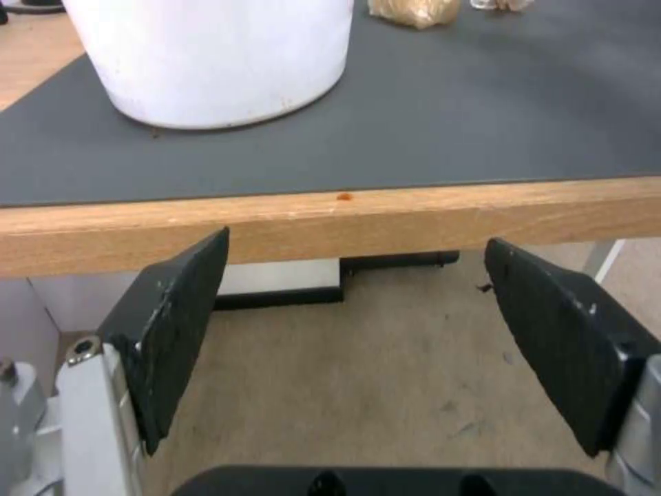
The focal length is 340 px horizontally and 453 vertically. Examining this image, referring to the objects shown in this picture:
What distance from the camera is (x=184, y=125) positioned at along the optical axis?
8.12 inches

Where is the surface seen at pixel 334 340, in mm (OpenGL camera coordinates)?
(18, -219, -1068)

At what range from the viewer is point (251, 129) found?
0.699 ft

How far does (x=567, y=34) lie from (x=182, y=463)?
3.239ft

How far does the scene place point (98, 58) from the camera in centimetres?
20.6

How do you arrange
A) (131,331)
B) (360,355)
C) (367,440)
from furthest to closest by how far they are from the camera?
(360,355), (367,440), (131,331)

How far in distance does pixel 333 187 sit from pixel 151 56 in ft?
0.371

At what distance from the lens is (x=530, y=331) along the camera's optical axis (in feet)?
0.331

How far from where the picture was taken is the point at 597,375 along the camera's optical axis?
79 millimetres

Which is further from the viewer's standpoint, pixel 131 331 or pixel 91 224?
pixel 91 224

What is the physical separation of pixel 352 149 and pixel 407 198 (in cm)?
4.5

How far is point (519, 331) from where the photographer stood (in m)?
0.106

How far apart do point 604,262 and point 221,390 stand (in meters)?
1.158

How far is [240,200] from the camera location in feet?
0.558

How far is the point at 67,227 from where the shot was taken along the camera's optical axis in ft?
0.534

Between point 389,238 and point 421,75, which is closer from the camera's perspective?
point 389,238

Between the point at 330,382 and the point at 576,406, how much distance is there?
93.2 cm

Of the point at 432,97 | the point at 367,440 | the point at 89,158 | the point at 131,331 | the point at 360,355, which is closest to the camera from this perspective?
the point at 131,331

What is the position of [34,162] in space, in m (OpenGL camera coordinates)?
(-0.172, 0.038, -0.194)

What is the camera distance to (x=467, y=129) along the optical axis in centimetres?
20.9

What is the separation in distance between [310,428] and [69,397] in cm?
90.1

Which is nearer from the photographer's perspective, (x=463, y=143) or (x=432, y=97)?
(x=463, y=143)

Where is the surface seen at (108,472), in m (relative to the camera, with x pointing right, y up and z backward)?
(-0.039, -0.030, -0.058)
